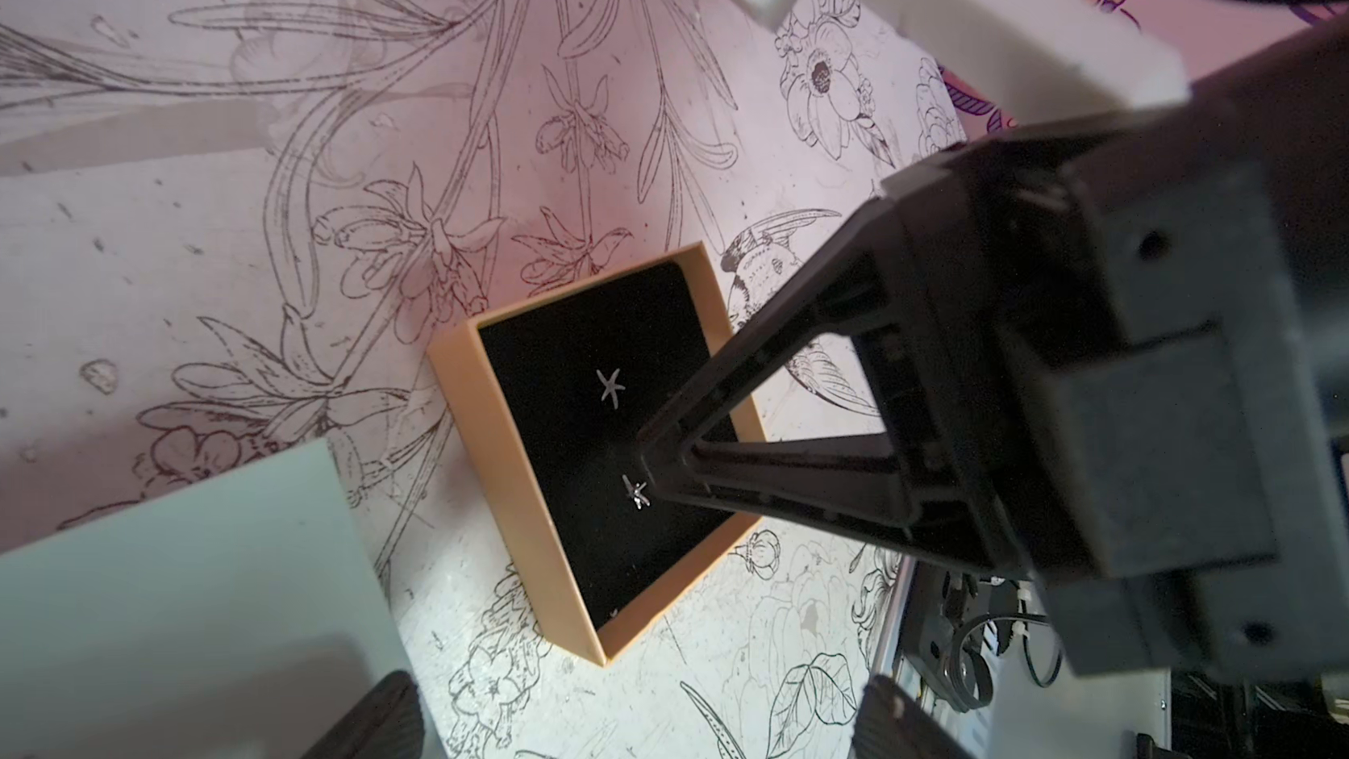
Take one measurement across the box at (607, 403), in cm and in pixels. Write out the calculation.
True size ≈ 9.1 cm
Edges: (562, 289), (683, 593)
Apparent size = √((683 - 562)² + (593 - 289)²) = 327 px
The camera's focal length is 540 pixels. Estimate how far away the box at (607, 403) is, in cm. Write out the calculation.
Distance = focal length × true size / apparent size = 540 × 9.1 / 327 = 15.0 cm
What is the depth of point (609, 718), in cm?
17.4
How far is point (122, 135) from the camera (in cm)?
11.6
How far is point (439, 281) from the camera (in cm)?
15.5
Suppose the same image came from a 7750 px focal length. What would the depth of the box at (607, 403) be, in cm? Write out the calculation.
Distance = focal length × true size / apparent size = 7750 × 9.1 / 327 = 215.7 cm
